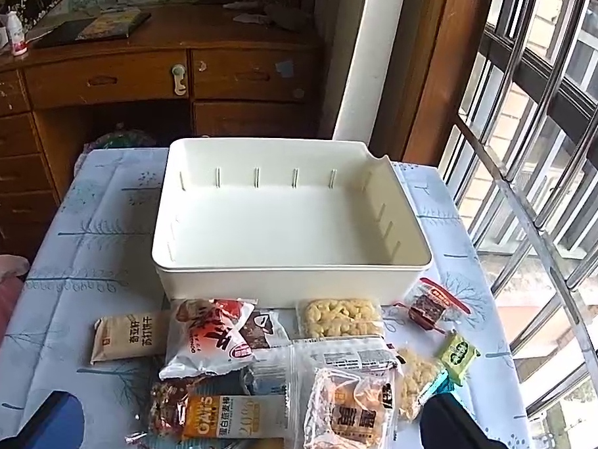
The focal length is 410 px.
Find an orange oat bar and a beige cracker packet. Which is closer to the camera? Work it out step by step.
Orange oat bar: pixel (231, 418), depth ≈ 36.4 cm
Beige cracker packet: pixel (129, 339), depth ≈ 41.9 cm
Depths: 36.4 < 41.9
Closer to the camera: orange oat bar
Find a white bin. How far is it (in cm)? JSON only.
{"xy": [290, 283], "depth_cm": 42.8}
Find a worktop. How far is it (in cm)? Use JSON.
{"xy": [67, 283], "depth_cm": 49.0}
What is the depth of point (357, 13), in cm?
61.6
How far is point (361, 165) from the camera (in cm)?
58.5
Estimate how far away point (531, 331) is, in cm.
51.8
